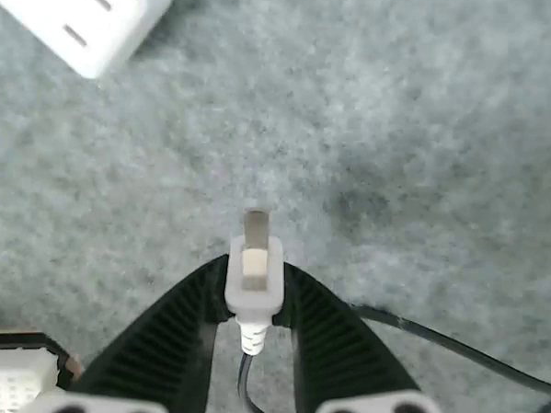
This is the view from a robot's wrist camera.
<question>Give me the range from the camera to the socket block at pixel (88, 22). (Unit: millimetres) Number only.</question>
<answer>102</answer>
<question>What's the z-distance of the spot at (537, 133) from the camera? (Unit: millimetres) Number only.</question>
<answer>120</answer>
<question>Can you tell if the spot at (338, 308) is closer to the camera than the spot at (113, 153)?</question>
<answer>yes</answer>
